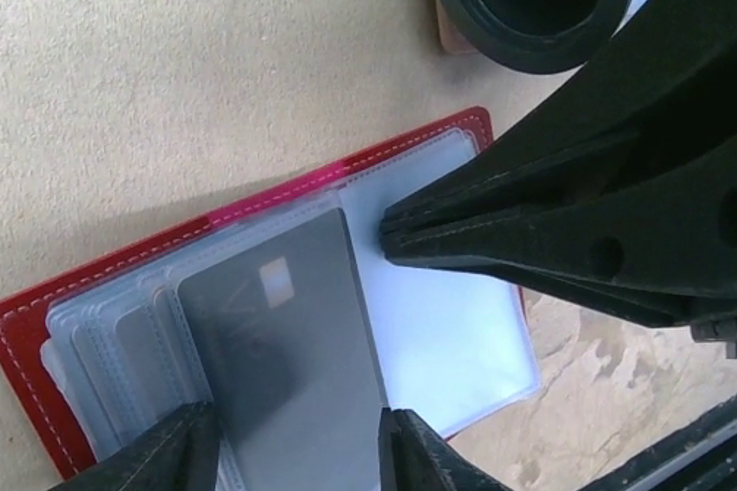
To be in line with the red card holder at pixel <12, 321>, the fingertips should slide 62 mm left.
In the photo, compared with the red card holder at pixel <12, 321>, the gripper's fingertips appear lower.
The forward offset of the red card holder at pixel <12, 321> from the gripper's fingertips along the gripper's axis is 10 mm.
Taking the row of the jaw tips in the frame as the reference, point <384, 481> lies below it.
